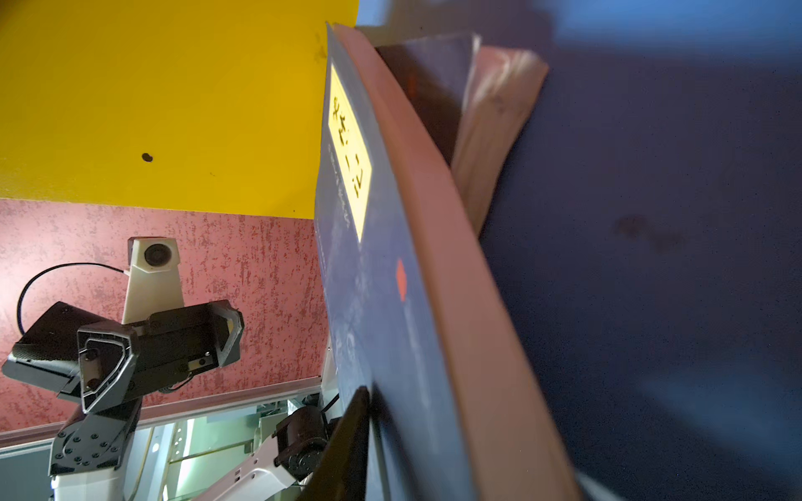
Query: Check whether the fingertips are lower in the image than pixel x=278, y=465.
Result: no
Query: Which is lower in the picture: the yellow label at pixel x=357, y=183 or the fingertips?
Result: the fingertips
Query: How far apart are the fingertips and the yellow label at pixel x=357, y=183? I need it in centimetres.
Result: 7.1
